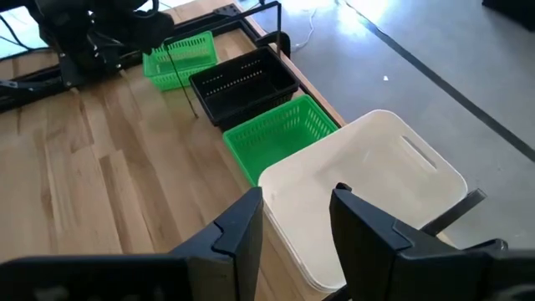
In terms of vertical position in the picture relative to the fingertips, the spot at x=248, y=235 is further down.
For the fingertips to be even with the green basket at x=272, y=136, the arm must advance 13.5in.
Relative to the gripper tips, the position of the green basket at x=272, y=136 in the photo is higher.
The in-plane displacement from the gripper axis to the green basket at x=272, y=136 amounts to 0.5in left and 3.2in down.
